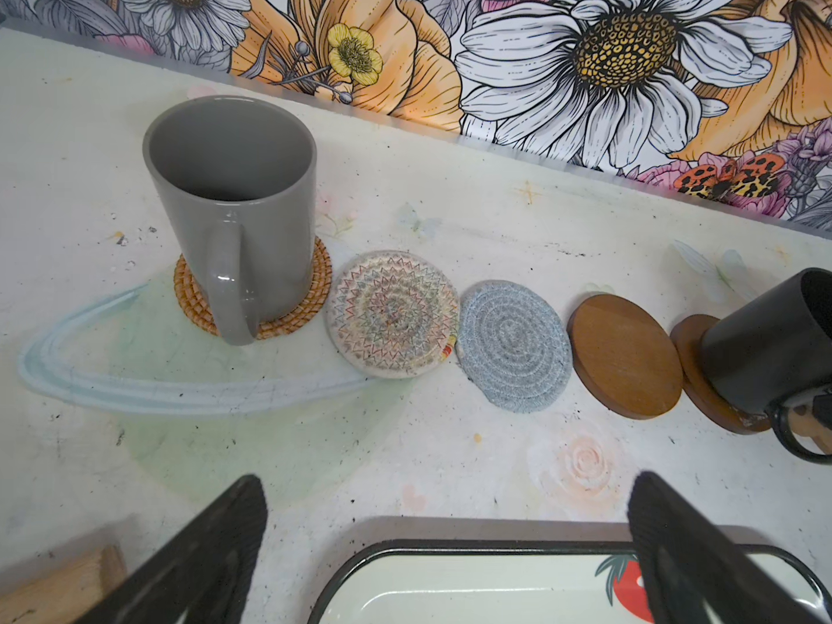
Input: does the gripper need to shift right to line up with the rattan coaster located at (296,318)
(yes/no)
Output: No
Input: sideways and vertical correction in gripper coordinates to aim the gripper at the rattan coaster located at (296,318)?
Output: Left by 10.9 centimetres / down by 6.7 centimetres
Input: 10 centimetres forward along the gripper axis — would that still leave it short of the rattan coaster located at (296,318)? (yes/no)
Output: Yes
